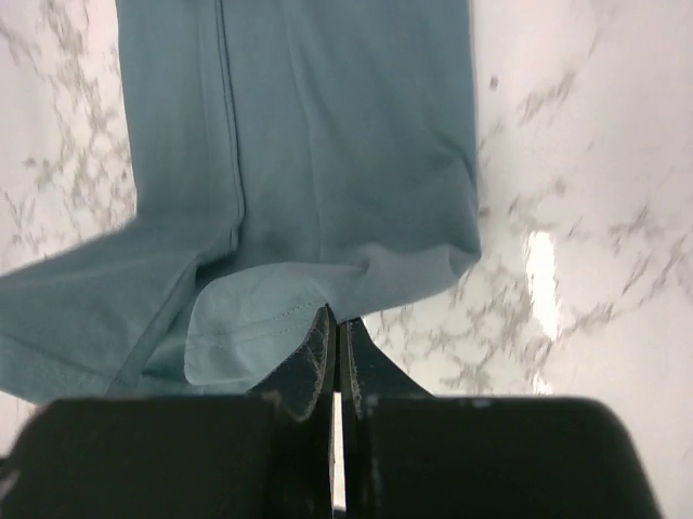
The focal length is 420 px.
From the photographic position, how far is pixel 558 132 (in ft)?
0.841

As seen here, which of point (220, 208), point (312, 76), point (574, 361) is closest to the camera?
point (574, 361)

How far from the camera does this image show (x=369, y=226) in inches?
11.41

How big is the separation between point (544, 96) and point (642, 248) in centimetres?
10.9

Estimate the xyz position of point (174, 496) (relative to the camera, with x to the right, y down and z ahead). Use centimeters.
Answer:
(-1.2, 1.7, 3.0)

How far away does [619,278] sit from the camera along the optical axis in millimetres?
256

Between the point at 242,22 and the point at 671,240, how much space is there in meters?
0.321

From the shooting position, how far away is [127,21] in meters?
0.341

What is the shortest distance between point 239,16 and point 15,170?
0.273 meters

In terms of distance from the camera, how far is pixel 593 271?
0.260 meters

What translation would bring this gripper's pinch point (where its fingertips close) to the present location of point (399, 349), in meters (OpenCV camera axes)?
(0.041, 0.044, 0.157)

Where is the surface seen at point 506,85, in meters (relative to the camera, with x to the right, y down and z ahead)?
(0.101, -0.109, 0.262)

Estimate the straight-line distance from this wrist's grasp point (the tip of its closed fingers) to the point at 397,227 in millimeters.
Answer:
146

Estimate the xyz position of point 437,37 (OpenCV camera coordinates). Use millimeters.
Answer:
(60, -143, 268)

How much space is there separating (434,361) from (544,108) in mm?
180

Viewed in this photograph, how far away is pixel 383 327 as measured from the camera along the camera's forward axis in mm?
307

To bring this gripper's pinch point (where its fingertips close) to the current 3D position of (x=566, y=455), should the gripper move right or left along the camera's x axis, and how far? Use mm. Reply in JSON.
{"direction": "right", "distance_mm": 18}

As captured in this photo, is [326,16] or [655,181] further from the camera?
[326,16]

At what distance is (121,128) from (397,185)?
24.5 centimetres

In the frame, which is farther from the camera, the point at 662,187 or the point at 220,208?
the point at 220,208

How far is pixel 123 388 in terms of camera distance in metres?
0.224

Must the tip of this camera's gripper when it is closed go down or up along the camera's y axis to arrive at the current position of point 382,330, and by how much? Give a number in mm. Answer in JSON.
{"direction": "down", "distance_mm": 30}

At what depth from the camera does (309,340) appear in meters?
0.112

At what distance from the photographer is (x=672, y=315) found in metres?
0.250

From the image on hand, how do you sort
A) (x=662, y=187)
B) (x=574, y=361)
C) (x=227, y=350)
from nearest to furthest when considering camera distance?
1. (x=227, y=350)
2. (x=662, y=187)
3. (x=574, y=361)

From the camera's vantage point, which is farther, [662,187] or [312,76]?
[312,76]

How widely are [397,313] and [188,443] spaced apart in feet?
0.908
